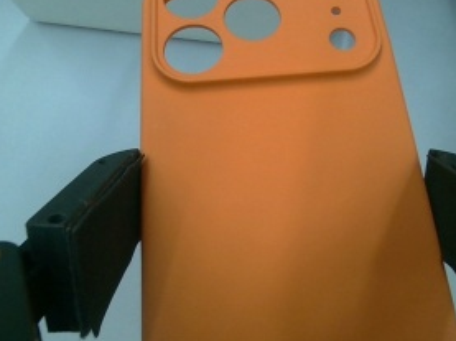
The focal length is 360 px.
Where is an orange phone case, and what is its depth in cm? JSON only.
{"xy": [290, 251], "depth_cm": 7.9}
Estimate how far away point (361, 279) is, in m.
0.077
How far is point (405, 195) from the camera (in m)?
0.084
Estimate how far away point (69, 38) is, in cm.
30.5
